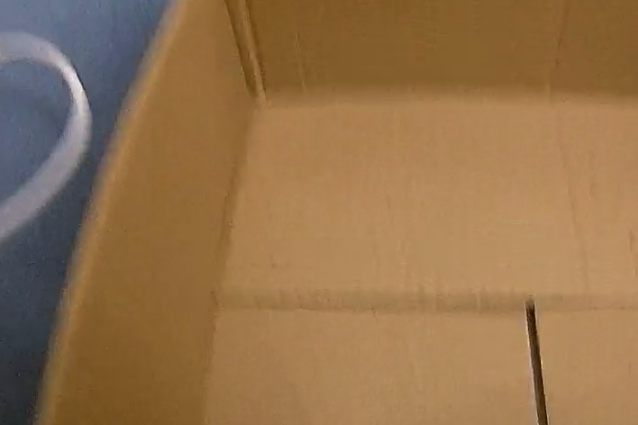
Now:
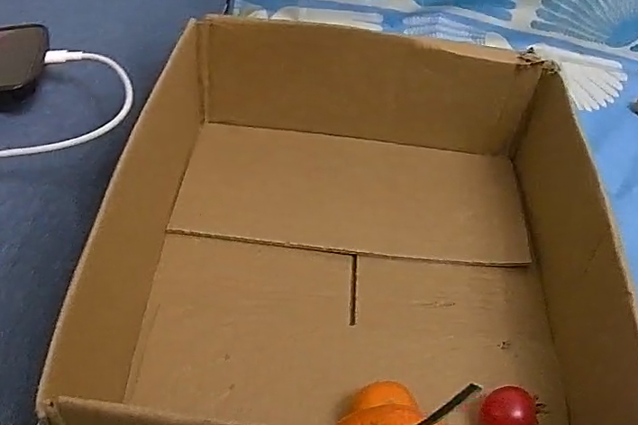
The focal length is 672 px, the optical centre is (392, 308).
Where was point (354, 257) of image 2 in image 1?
[530, 311]
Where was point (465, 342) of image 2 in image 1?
out of view
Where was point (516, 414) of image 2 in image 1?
out of view
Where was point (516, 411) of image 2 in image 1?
out of view
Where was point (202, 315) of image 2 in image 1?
out of view
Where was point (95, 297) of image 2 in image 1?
out of view
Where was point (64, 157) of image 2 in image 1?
out of view
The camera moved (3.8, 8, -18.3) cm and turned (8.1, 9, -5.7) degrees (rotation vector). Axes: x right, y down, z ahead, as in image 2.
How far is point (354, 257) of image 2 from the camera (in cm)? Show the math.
Same point in image 1: (530, 311)
Lens distortion: small
Corrected for the turn = (530, 311) rotated by (-8.1, -9, 5.7) degrees = (418, 414)
Parallax in y = 414 − 257 = 157 px
Pixels from centre = 414 − 308 = 106 px
Depth = (focal length × move down − pixels from centre × move ahead) / parallax = (672 × 8 − 106 × (-18.3)) / 157 = (5376 − (-1939.8)) / 157 = 7315.8 / 157 = 46.6 cm
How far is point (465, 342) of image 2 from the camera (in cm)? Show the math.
Same point in image 1: out of view, so can't triangulate
Estimated depth ≈ 43.4 cm
